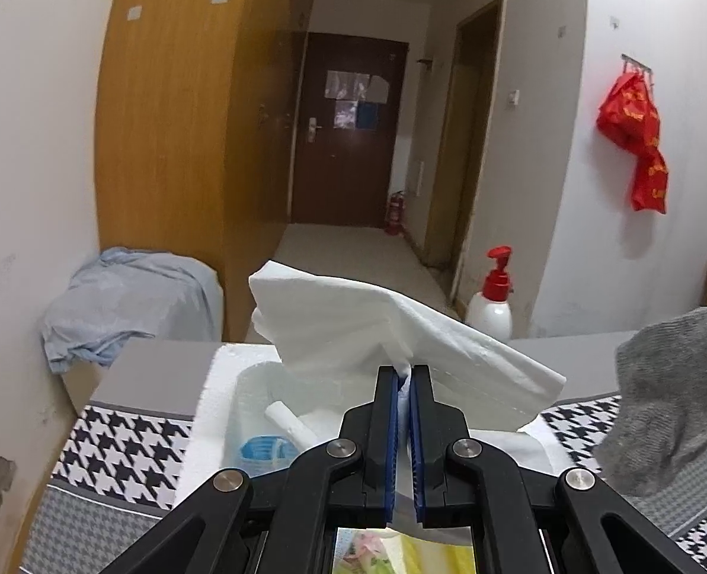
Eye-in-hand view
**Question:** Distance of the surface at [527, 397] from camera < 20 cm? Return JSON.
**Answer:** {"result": true}

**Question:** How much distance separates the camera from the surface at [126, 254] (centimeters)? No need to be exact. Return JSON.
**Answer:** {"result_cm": 123}

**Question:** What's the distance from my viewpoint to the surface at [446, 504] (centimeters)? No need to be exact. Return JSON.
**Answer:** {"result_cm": 6}

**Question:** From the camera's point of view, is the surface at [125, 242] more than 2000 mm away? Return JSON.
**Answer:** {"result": false}

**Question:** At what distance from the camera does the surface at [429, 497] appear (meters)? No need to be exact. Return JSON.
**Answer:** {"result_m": 0.06}

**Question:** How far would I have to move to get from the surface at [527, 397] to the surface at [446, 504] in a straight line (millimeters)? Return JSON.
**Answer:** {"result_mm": 64}

